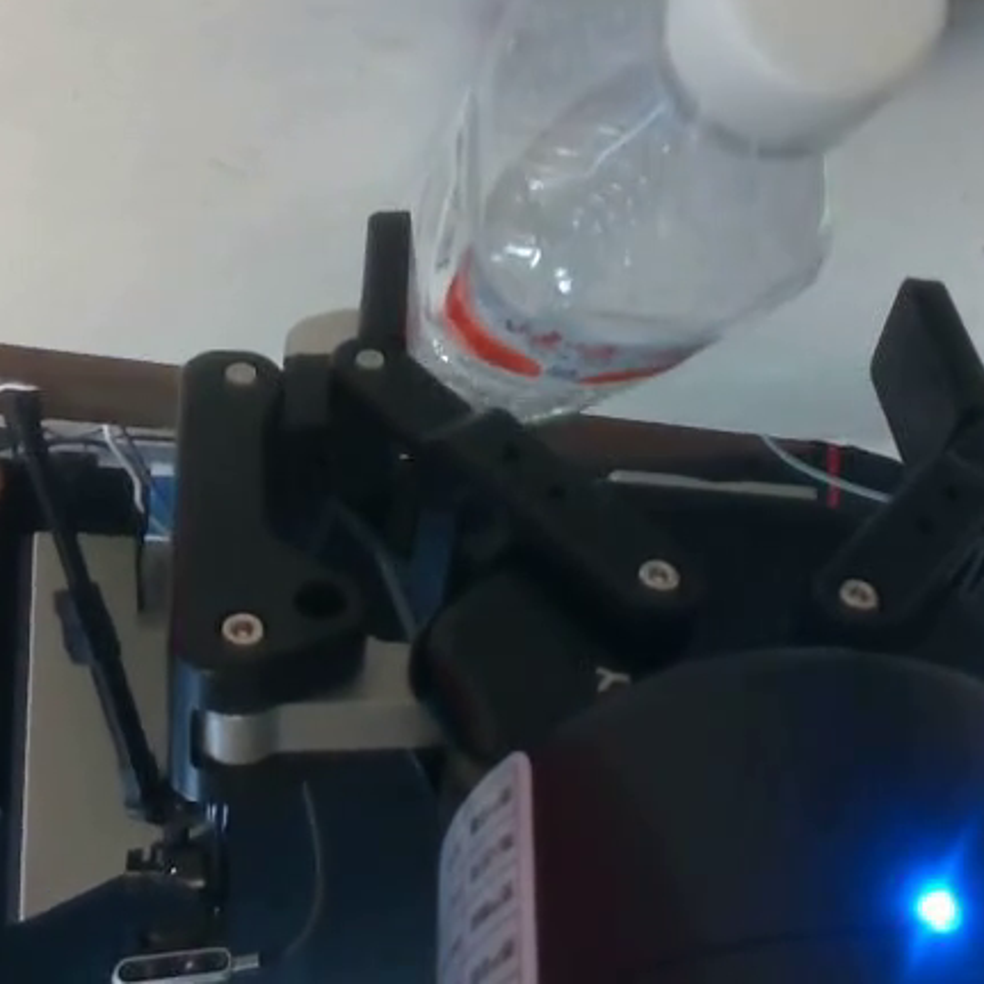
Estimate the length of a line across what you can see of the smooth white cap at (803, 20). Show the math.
Physical size ≈ 3.4 cm
Edge pixels: (665, 20), (946, 20)
Size in the image = 946 - 665 = 281 px
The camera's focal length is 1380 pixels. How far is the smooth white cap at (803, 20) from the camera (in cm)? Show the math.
Distance from the camera = focal length · physical size / size in the image = 1380 · 3.4 / 281 = 16.7 cm
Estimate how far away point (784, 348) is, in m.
0.58
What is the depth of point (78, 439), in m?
1.50
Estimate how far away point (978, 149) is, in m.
0.33
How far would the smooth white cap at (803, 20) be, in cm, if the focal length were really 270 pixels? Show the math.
Distance from the camera = focal length · physical size / size in the image = 270 · 3.4 / 281 = 3.3 cm
